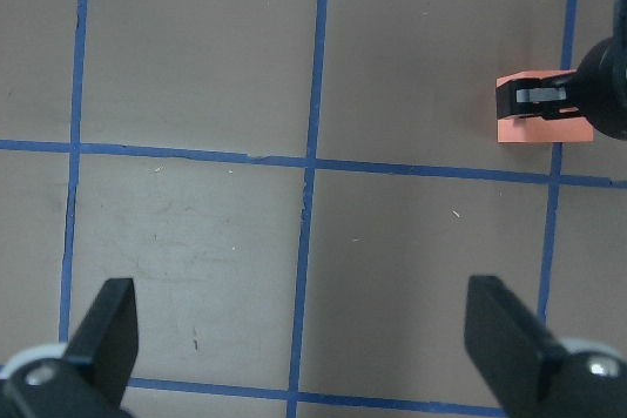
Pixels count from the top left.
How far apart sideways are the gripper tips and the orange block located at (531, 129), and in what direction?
22.0 centimeters to the right
